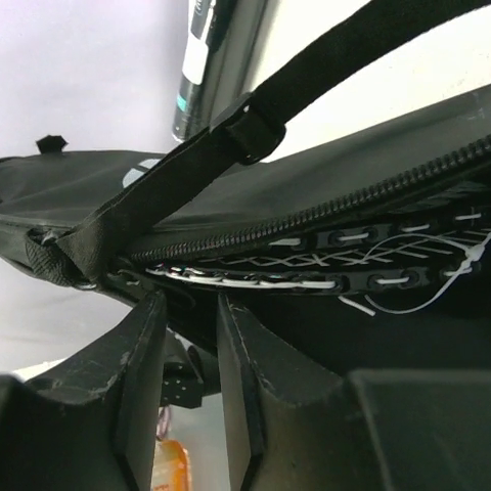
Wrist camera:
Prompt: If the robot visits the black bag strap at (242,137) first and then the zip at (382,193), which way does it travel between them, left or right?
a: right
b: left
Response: a: right

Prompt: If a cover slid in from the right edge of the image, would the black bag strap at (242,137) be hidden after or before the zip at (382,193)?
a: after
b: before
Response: a: after

